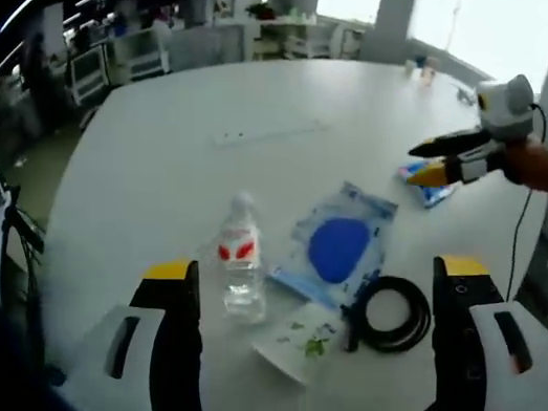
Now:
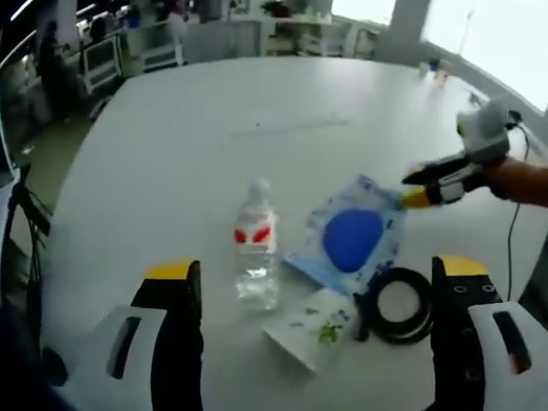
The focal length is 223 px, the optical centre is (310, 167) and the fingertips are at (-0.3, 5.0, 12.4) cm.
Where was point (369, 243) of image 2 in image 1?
[355, 253]
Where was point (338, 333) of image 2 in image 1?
[325, 347]
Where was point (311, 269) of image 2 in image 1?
[297, 283]
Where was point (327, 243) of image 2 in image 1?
[312, 255]
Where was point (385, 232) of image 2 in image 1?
[371, 240]
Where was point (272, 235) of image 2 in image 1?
[256, 250]
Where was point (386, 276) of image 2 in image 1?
[373, 285]
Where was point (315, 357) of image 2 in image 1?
[303, 370]
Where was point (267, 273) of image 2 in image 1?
[252, 289]
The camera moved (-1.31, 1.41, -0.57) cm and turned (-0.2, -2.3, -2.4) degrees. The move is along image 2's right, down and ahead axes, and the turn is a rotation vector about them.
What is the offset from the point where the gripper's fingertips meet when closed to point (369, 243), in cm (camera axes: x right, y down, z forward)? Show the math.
Same point in image 1: (355, 253)
Lens distortion: small
Corrected for the turn = (355, 253) rotated by (0.2, 2.3, 2.4) degrees = (361, 255)
Parallax in y = 255 - 243 = 12 px
Pixels from centre = 255 - 167 = 88 px
Depth = (focal length * move down - pixels from centre * move ahead) / parallax = (223 * 1.41 - 88 * (-0.57)) / 12 = (314.43 - (-50.16)) / 12 = 364.59 / 12 = 30.4 cm
Right of the camera: about 8.6 cm
Down from the camera: about 11.1 cm
From the fingertips = (right, down, depth) - fingertips = (8.6, 11.1, 30.4) - (-0.3, 5.0, 12.4) = (8.9, 6.1, 18.0) cm
Between the fingers? no
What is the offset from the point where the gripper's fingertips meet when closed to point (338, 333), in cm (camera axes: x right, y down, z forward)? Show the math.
Same point in image 1: (325, 347)
Lens distortion: too large to triangulate
Depth: about 16.7 cm
Right of the camera: about 2.7 cm
Down from the camera: about 15.8 cm
From the fingertips = (right, down, depth) - fingertips = (2.7, 15.8, 16.7) - (-0.3, 5.0, 12.4) = (3.0, 10.8, 4.3) cm
Between the fingers? no
